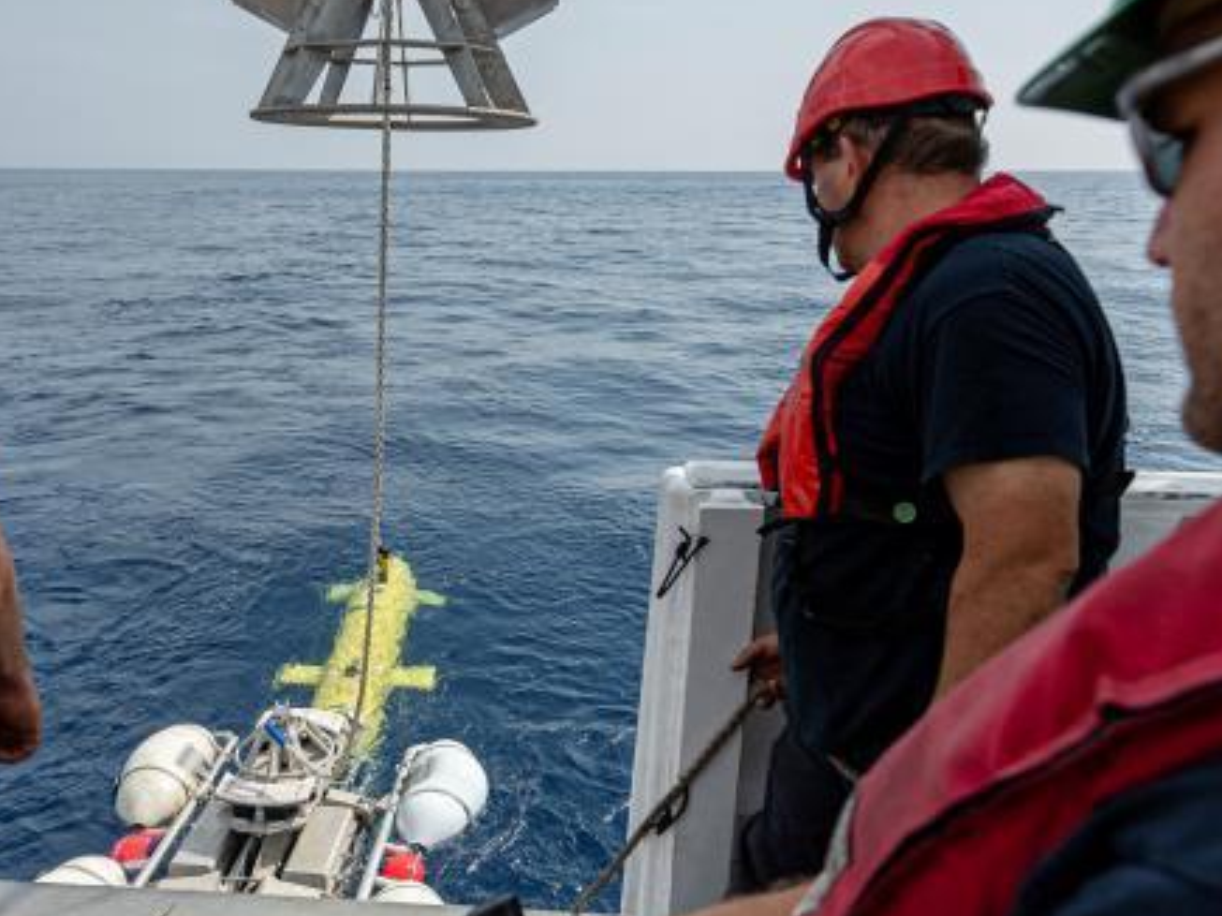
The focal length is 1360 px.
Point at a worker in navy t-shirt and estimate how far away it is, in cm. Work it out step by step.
Pixel: (920, 425)
Opposite edges: (810, 872), (953, 37)
Span in the image = sqrt((953 - 810)^2 + (872 - 37)^2) = 847 px
True span: about 99.2 cm
Depth = focal length * true span / span in the image = 1360 * 99.2 / 847 = 159.3 cm
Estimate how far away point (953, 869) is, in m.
0.663
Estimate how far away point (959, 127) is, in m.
1.667
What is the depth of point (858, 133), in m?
1.696
